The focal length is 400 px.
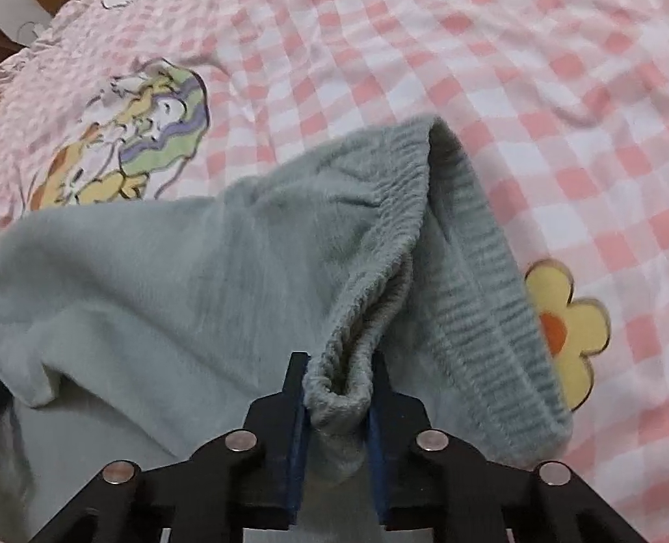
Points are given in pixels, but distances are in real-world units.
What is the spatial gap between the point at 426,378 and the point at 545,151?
0.107m

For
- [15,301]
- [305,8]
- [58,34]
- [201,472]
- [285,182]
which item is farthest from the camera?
[58,34]

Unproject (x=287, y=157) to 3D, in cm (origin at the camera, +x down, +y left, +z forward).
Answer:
(-6.4, 2.7, 21.8)

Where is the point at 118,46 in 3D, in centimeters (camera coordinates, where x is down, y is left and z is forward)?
(-29.8, 29.0, 41.6)

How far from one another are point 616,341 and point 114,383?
21.0 centimetres

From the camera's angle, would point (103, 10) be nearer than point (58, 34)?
Yes

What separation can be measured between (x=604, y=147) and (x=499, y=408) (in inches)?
4.72

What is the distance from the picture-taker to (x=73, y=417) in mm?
195

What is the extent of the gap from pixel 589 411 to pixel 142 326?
0.190m

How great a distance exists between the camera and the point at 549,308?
0.125 metres

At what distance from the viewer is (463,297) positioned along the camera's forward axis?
0.127 meters

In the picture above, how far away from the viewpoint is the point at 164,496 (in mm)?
64

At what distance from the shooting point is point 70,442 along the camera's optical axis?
0.631ft

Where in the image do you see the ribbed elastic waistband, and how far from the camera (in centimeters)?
[476, 280], 13.0 centimeters

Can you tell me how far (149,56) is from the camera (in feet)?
1.117

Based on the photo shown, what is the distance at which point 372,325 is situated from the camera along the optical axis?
0.370 ft

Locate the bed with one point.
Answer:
(566, 40)

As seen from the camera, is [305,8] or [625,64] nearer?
[625,64]

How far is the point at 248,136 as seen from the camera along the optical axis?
244 mm
